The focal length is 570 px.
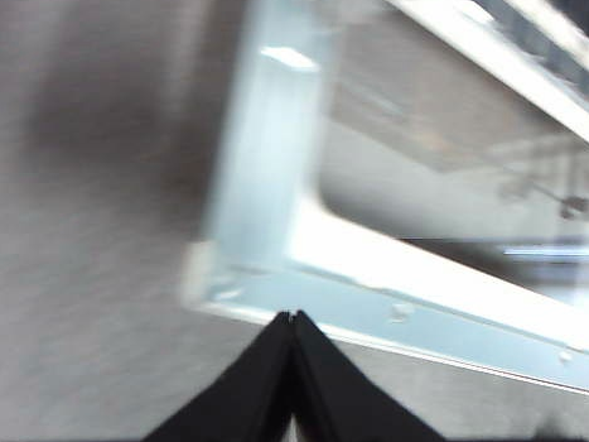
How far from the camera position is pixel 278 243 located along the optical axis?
0.183m

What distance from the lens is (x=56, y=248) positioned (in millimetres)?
191

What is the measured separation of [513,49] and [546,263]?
148 mm

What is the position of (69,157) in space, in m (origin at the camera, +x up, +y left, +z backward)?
(0.022, 0.076, -0.193)

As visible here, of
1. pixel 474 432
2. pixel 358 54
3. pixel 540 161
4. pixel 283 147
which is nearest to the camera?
pixel 283 147

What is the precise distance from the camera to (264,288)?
0.589ft

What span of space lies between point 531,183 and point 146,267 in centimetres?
24.7

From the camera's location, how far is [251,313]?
177 mm

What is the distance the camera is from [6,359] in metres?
0.183

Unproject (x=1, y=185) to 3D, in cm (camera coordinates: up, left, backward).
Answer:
(1.1, 9.2, -18.1)

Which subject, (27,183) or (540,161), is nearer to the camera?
(27,183)

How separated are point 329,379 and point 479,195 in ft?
0.817

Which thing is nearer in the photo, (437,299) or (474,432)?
(437,299)

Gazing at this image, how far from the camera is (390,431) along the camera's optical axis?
0.263 ft

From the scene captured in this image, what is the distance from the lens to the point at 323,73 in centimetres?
18.9

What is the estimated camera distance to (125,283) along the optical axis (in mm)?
205

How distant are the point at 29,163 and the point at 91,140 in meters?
0.021
